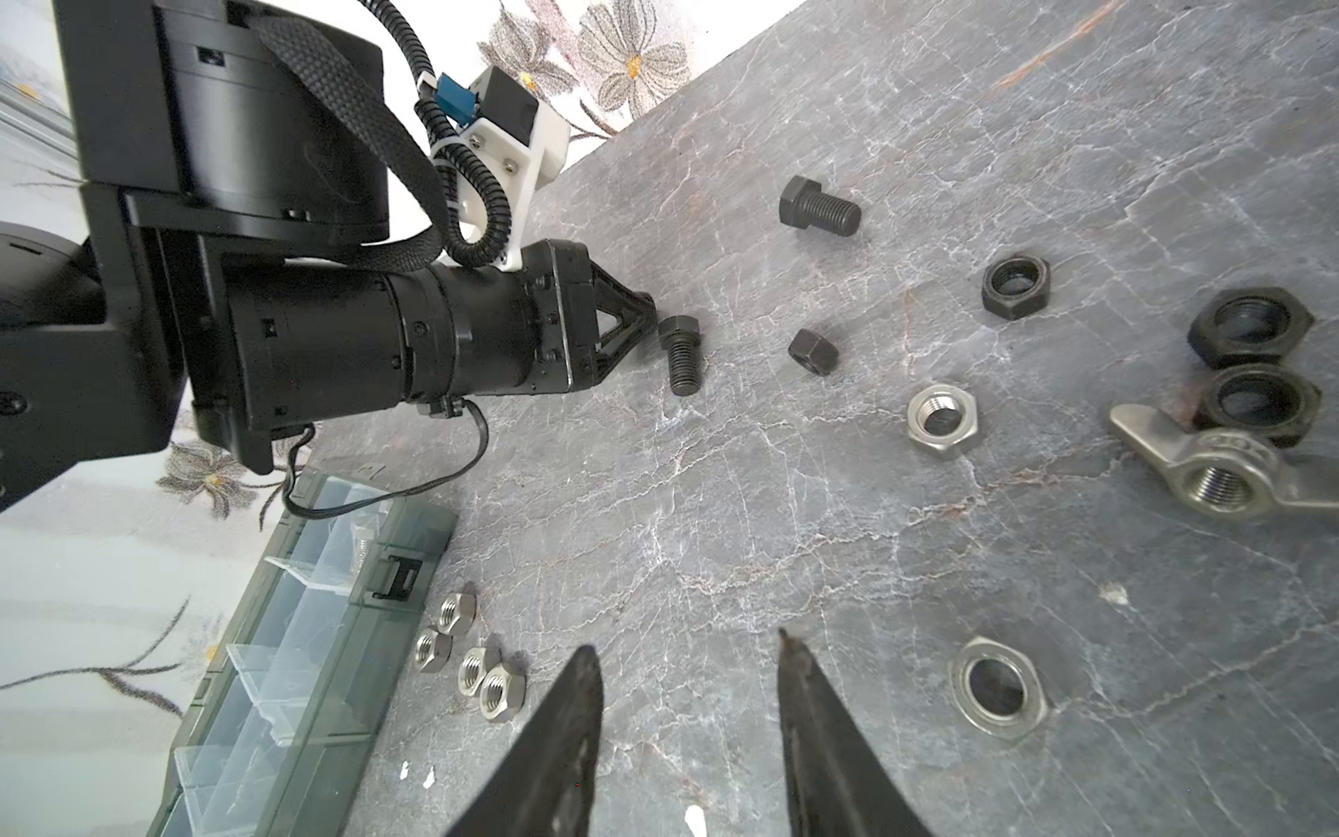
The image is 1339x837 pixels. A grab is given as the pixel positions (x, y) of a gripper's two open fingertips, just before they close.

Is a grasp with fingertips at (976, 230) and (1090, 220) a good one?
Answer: No

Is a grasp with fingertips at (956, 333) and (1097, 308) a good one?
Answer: No

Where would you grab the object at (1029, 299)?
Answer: [[954, 307], [1091, 278]]

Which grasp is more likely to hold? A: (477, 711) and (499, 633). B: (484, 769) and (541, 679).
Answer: A

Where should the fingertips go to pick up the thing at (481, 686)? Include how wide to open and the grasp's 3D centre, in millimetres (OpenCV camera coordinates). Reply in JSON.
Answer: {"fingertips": [[480, 725], [513, 635]], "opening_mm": 46, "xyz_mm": [-109, 150, 272]}

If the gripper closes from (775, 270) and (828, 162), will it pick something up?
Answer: Yes

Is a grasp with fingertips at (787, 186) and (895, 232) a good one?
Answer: Yes

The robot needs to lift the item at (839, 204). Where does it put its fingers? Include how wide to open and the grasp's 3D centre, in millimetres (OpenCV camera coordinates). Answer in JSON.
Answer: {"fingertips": [[818, 248], [851, 191]], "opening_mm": 34, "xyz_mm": [78, -89, 249]}

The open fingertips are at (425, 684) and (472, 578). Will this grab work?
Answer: Yes

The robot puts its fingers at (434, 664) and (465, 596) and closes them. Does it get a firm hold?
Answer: No

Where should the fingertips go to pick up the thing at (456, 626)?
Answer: [[427, 712], [472, 561]]

